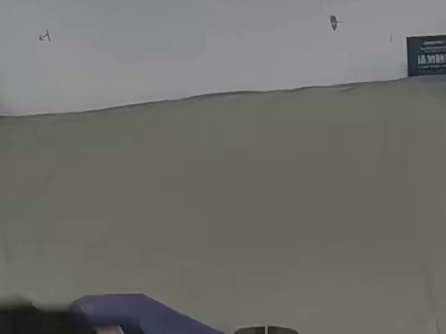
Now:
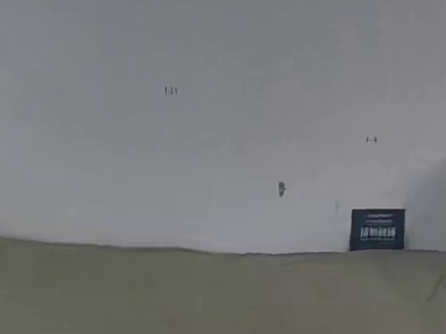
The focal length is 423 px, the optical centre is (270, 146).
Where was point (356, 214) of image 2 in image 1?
[411, 42]
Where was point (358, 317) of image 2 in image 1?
[411, 127]
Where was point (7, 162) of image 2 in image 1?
[65, 44]
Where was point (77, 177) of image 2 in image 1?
[134, 42]
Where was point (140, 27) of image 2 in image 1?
out of view
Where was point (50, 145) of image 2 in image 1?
[103, 18]
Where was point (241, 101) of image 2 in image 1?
out of view
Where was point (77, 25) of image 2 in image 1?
out of view
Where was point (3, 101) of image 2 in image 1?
out of view
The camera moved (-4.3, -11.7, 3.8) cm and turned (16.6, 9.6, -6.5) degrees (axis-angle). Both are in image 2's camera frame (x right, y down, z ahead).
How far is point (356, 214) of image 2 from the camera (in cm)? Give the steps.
Match in image 1: (411, 42)
Lens distortion: too large to triangulate
Depth ≈ 129.1 cm
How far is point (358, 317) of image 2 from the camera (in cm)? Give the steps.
Match in image 1: (411, 127)
Lens distortion: too large to triangulate
Depth ≈ 80.0 cm
